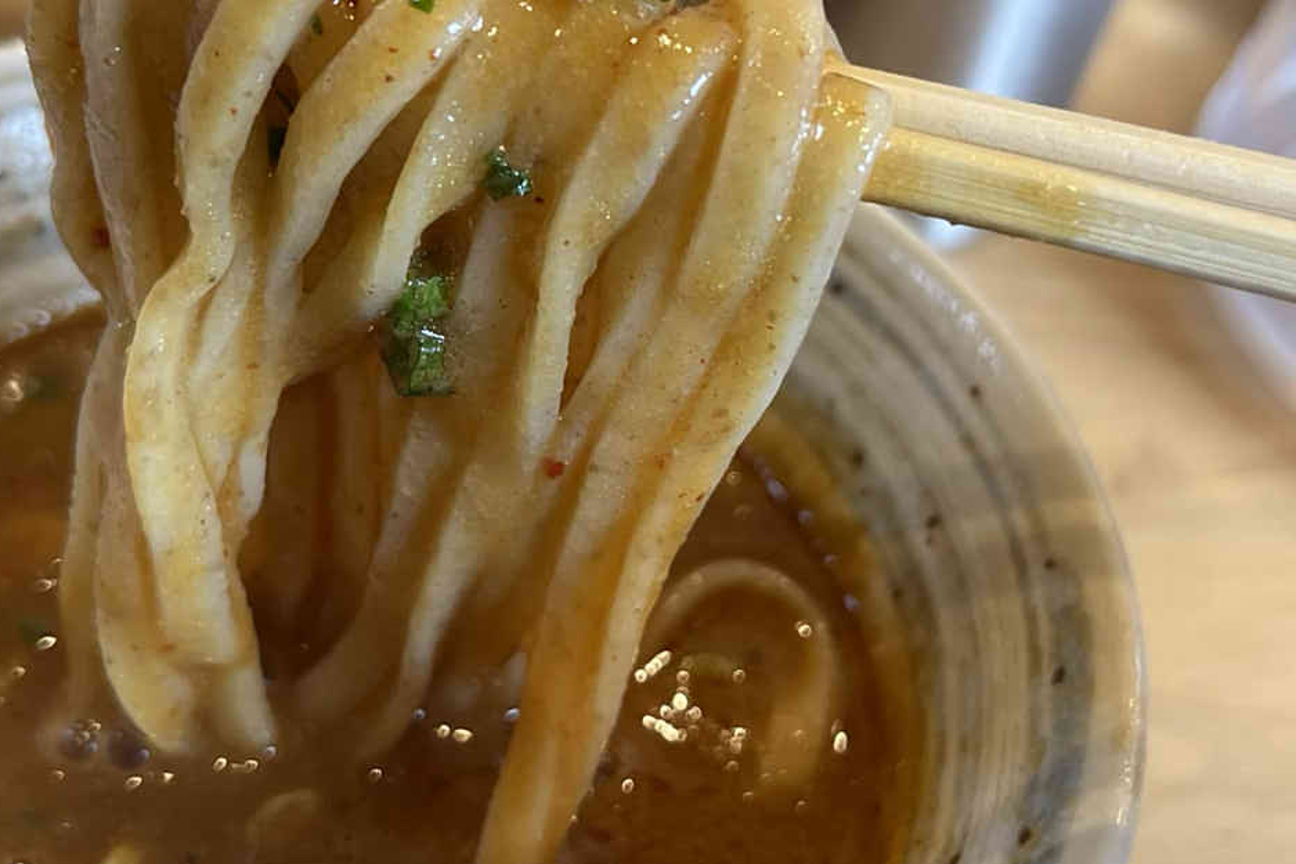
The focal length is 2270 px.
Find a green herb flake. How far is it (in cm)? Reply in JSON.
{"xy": [418, 337], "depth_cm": 19.5}
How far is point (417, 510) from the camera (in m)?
0.212
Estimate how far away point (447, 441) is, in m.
0.205
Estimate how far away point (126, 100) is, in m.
0.189
